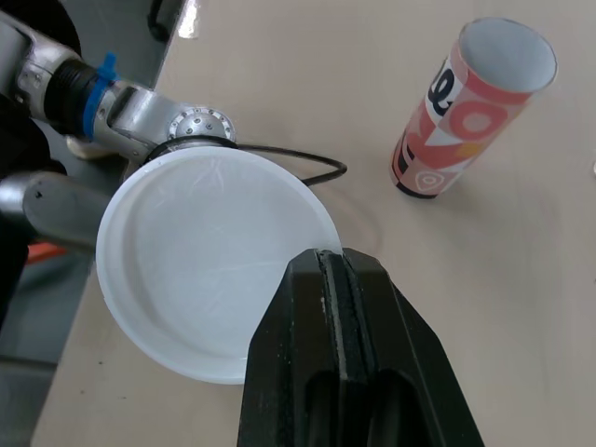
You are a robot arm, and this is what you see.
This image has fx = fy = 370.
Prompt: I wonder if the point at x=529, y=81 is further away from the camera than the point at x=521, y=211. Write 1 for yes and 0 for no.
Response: 0

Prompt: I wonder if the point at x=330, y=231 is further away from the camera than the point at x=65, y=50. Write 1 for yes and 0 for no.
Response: 0

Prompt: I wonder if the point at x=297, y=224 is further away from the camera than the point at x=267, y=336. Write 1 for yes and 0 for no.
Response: 1

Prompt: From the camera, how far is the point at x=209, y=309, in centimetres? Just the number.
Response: 11.7

